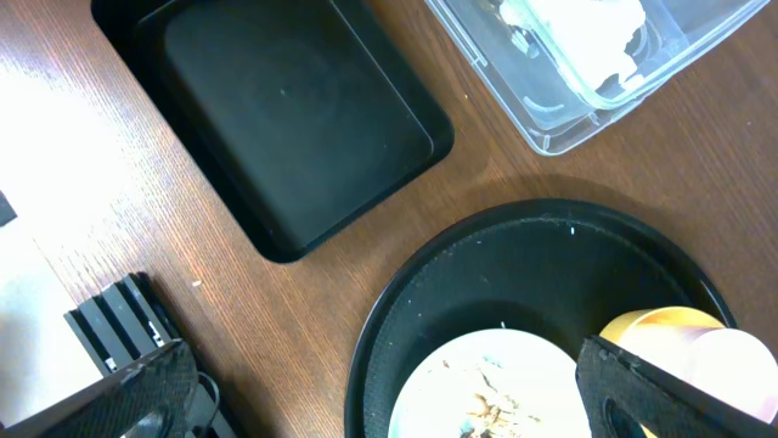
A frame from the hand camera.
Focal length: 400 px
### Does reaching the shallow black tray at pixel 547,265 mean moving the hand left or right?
right

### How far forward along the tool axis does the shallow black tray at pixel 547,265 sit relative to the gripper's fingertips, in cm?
23.9

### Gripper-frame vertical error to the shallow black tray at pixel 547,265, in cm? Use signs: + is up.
-12.6

